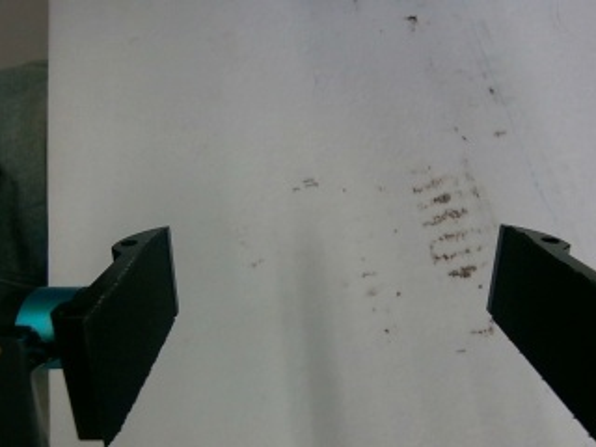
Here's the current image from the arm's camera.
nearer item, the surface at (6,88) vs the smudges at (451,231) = the smudges at (451,231)
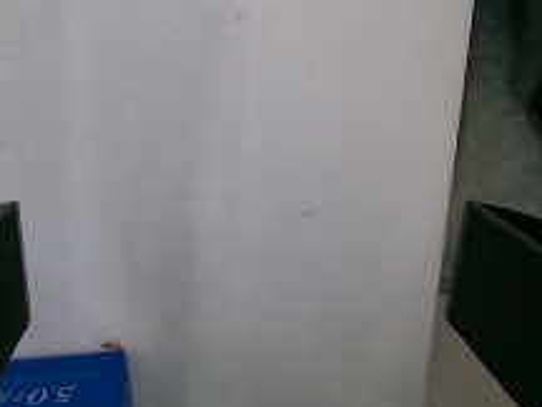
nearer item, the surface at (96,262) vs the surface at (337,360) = the surface at (96,262)
